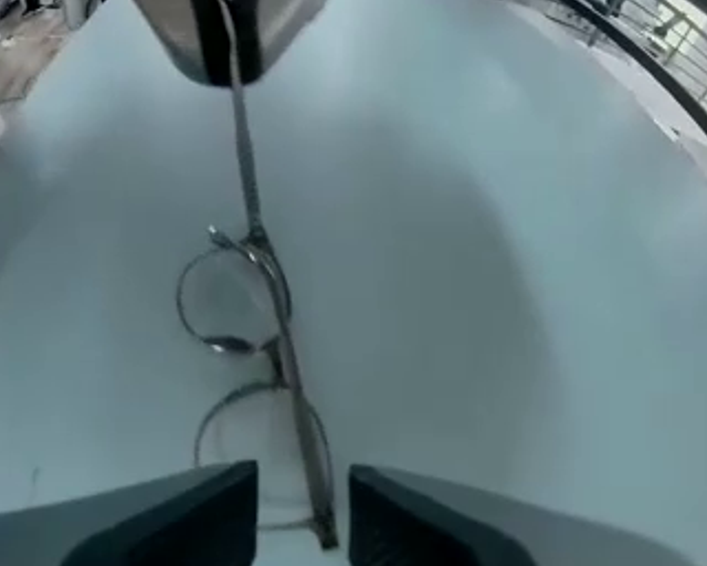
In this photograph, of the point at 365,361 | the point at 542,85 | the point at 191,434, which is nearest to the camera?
the point at 191,434

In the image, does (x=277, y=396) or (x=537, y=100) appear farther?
(x=537, y=100)

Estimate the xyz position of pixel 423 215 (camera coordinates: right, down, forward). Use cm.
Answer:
(4.2, -4.1, 19.9)

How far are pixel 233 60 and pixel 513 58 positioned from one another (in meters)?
0.44

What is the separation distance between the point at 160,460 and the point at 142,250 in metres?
0.11

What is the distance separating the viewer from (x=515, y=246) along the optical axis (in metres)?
0.20

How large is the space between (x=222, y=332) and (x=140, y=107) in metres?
0.20

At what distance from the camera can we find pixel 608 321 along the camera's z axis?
19.1 centimetres

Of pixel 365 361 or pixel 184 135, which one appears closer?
pixel 365 361

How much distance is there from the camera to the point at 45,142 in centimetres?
18.2

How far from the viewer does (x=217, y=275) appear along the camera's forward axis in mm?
156

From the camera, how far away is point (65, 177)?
16.9 cm

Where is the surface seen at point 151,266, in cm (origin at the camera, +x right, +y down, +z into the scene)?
(-10.3, -1.0, 15.2)

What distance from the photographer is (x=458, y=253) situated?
0.625 ft

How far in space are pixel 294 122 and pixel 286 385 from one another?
0.593ft

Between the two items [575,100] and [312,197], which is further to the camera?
[575,100]

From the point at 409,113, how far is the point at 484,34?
0.29 metres

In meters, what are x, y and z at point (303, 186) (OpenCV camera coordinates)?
(-0.029, -0.058, 0.194)

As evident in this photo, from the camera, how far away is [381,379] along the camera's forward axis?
14.7cm

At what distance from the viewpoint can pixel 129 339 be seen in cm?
13.2

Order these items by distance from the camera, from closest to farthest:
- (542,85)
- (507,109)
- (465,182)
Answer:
(465,182)
(507,109)
(542,85)

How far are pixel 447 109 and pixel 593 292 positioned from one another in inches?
7.19

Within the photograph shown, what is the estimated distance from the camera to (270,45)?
7.6 cm
